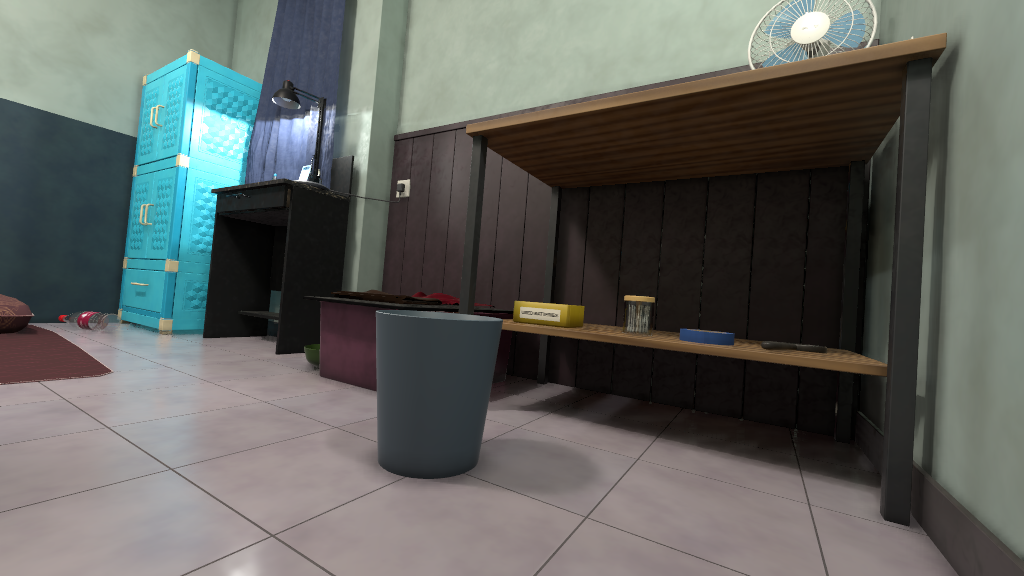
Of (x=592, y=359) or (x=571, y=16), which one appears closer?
(x=592, y=359)

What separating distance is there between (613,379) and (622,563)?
0.970m

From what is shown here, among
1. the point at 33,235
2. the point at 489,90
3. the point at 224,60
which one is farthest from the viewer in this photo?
the point at 224,60

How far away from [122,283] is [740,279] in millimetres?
3038

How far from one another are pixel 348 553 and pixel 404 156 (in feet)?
6.127

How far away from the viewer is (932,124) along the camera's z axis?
71.5 cm

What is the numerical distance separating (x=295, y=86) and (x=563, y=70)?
149.2cm

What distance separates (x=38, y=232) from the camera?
2039mm

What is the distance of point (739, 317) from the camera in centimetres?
124.5

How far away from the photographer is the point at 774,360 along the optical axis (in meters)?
0.768

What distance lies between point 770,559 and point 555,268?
43.90 inches

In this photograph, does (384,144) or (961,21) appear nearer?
(961,21)

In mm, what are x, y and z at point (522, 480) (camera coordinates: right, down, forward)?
(17, 321, 688)

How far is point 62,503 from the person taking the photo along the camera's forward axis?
1.696 ft

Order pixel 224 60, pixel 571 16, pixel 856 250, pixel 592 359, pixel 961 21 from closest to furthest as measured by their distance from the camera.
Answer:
1. pixel 961 21
2. pixel 856 250
3. pixel 592 359
4. pixel 571 16
5. pixel 224 60

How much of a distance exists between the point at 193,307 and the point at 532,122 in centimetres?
204.5

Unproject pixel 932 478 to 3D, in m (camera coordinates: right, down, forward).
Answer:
(0.635, 0.288, 0.624)

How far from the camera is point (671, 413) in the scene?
122.7cm

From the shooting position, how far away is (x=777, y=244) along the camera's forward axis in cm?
120.7

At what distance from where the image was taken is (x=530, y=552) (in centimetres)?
49.2

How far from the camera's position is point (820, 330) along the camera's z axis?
3.746 feet

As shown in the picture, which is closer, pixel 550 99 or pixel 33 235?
pixel 550 99

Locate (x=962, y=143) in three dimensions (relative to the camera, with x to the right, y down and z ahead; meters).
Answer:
(0.652, -0.209, 0.598)
